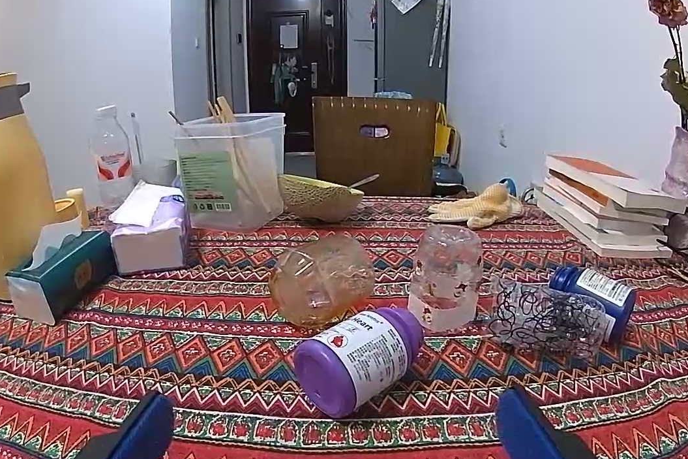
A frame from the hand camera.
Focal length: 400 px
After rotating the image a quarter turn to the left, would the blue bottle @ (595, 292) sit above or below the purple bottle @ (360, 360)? Above.
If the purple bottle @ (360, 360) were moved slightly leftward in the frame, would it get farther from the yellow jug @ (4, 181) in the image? No.
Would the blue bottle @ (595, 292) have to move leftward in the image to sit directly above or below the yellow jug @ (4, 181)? Yes.
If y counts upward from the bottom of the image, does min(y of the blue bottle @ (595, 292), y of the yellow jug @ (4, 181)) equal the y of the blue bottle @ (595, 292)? Yes.
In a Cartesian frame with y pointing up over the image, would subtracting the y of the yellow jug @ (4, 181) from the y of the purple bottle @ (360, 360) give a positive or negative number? Negative.
